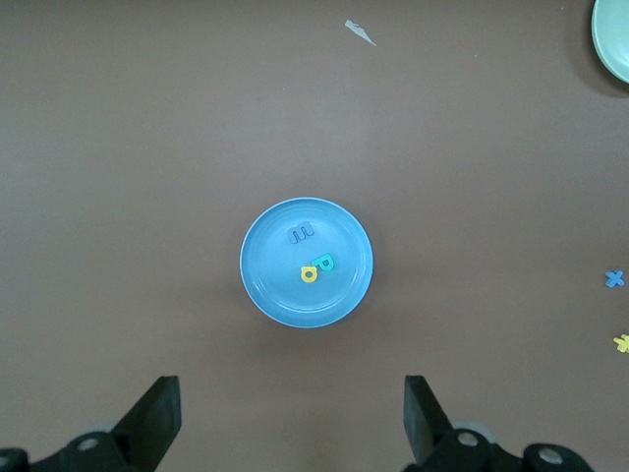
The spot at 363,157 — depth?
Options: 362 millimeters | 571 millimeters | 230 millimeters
571 millimeters
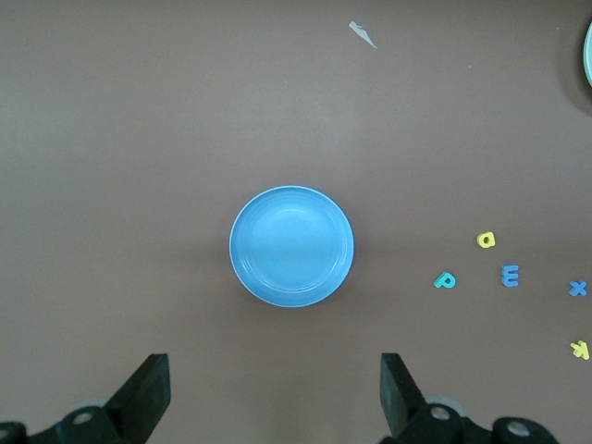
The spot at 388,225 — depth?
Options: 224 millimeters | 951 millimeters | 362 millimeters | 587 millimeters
587 millimeters
